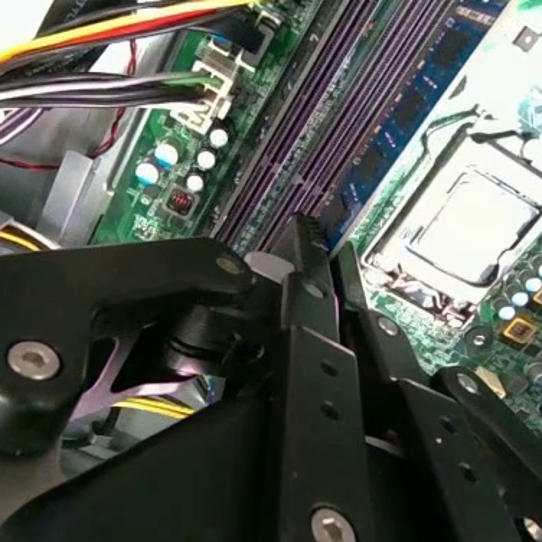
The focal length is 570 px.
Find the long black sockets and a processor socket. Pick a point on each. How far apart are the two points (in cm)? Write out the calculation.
Long black sockets: at (374, 94), depth ≈ 18.4 cm
Processor socket: at (469, 232), depth ≈ 20.6 cm
Offset in the image plane ≈ 5.7 cm
Depth offset = 20.6 - 18.4 = 2.2 cm
Distance = √(offset in the image plane² + depth offset²) = √(5.7² + 2.2²) = 6.1 cm
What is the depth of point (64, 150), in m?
0.21
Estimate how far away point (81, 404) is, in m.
0.09
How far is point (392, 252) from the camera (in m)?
0.21
